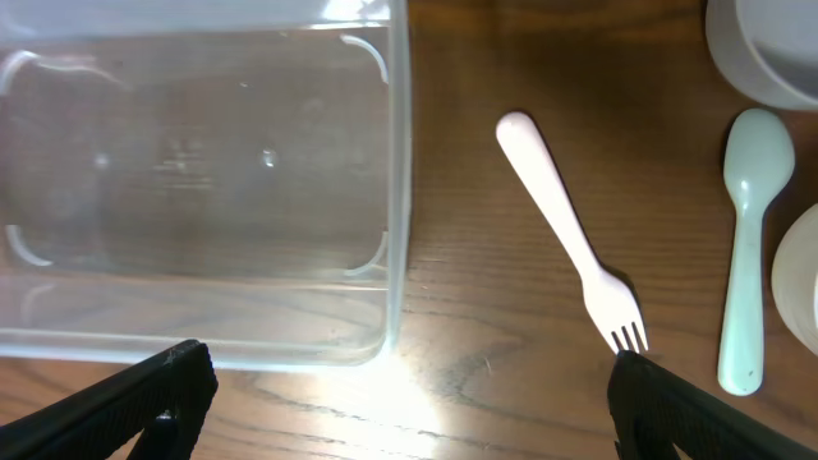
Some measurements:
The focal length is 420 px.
Reading the picture like a line of English text, which of the pale green spoon at (759, 160) or the white fork at (611, 307) would you reach first?
[A] the white fork
[B] the pale green spoon
Answer: A
A tray lid slides in from the camera's right side. Which is hidden last: the pale green spoon at (759, 160) or the white fork at (611, 307)?
[A] the white fork
[B] the pale green spoon
Answer: A
Sorting the pale green spoon at (759, 160) and the white fork at (611, 307) by pixel row counted from the top, smallest first, which ends up first in the list: the white fork at (611, 307) or the pale green spoon at (759, 160)?
[A] the pale green spoon
[B] the white fork
Answer: A
Would you be wrong to say the container at (206, 114) is in neither the centre nor the right of the picture?
[A] no
[B] yes
Answer: A
